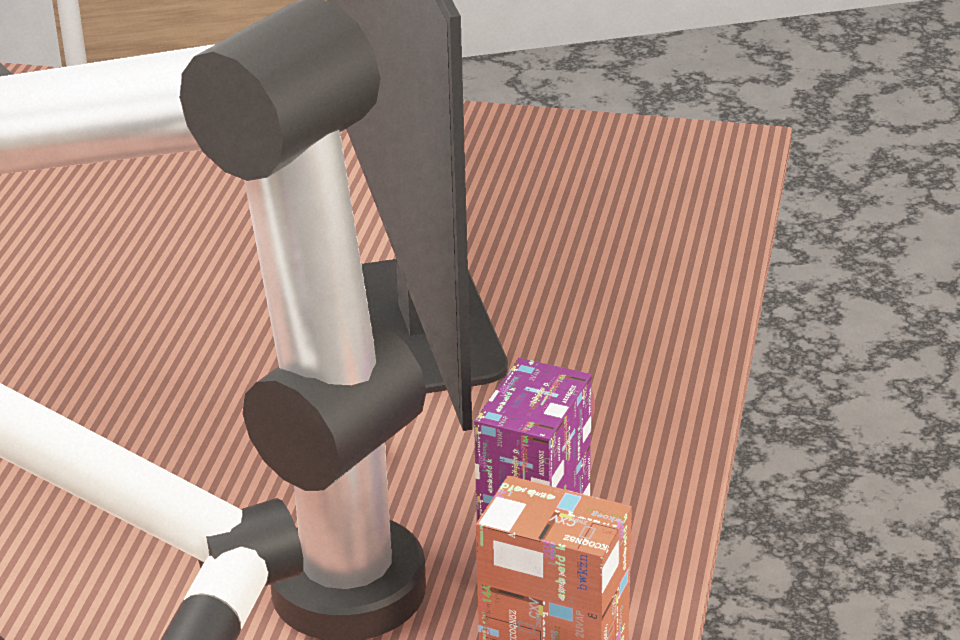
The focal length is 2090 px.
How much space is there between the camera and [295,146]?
1404mm

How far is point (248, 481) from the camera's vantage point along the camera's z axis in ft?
5.890

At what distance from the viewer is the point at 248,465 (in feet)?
5.950

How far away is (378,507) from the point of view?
159.8cm

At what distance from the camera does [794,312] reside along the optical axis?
3.435m

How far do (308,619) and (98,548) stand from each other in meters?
0.216

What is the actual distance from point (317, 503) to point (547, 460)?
17.7 centimetres

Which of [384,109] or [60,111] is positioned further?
[384,109]

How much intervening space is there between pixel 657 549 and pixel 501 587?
0.237 m

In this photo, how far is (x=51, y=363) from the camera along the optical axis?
1948mm

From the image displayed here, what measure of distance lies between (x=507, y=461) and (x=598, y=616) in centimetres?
15.5

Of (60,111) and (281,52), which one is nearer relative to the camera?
(281,52)

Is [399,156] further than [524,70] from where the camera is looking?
No

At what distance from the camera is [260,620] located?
5.409 ft

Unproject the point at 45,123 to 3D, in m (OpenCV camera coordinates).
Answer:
(-0.311, -0.141, 1.498)

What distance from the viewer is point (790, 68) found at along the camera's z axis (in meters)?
4.154

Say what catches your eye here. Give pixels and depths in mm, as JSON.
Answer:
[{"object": "monitor", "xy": [423, 196], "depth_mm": 1704}]

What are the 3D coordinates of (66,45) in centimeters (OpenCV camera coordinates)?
(-55.4, -36.8, 280.6)
